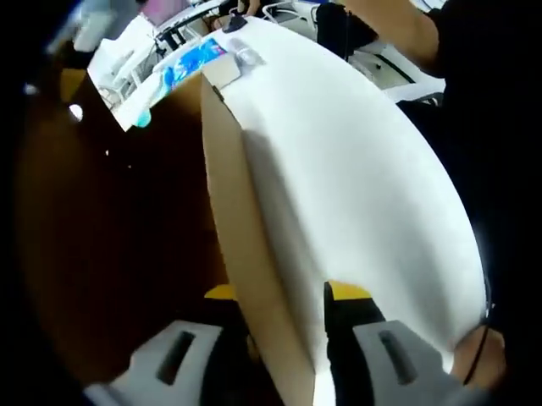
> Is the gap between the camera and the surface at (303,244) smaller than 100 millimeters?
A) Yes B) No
B)
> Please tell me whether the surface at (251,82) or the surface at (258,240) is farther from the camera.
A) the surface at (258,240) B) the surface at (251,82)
B)
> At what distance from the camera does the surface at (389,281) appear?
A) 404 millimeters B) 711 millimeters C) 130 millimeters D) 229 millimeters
C)
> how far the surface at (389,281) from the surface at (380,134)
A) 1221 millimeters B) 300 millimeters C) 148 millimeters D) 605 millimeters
C)
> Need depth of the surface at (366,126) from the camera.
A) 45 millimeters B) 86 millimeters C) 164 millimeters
C)
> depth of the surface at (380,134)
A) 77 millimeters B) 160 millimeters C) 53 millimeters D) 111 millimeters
B)
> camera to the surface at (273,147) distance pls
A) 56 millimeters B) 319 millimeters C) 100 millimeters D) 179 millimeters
D)
